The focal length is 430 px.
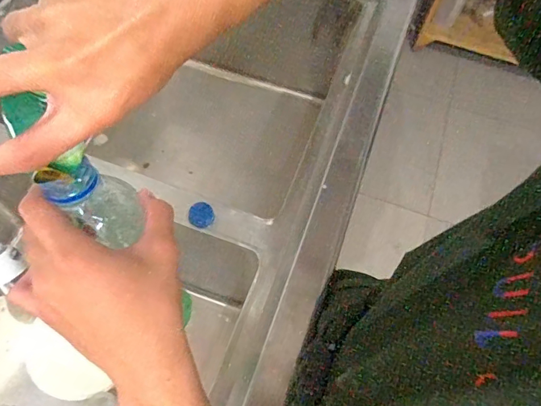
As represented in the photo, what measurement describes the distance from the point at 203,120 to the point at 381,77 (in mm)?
425

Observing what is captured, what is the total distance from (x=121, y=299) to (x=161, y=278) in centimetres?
2.8

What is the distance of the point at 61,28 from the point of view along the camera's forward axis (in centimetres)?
19.0

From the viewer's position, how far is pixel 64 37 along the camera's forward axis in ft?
0.622

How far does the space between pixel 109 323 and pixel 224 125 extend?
32.45 inches

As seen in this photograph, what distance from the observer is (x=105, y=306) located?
24.9 cm

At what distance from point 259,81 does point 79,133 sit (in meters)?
0.898

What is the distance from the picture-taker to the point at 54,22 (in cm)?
19.1

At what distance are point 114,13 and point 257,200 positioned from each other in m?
0.810

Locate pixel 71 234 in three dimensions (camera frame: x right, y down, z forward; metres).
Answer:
(-0.117, 0.019, 0.251)

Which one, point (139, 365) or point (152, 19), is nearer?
point (152, 19)

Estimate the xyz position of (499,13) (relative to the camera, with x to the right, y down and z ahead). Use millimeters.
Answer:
(163, -134, 303)

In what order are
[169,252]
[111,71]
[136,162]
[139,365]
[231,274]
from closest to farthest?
1. [111,71]
2. [139,365]
3. [169,252]
4. [231,274]
5. [136,162]

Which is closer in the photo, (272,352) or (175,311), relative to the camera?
(175,311)

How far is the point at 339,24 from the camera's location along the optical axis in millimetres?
894

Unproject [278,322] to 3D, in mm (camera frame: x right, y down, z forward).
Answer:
(9, 136, 484)

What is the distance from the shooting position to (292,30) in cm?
93.9

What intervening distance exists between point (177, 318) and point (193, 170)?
71.1 centimetres

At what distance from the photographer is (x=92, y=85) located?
0.197m

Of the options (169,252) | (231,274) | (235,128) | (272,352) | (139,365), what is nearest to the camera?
(139,365)

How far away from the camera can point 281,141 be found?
1.062 metres

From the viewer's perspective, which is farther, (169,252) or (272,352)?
(272,352)

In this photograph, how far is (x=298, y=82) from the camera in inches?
41.13
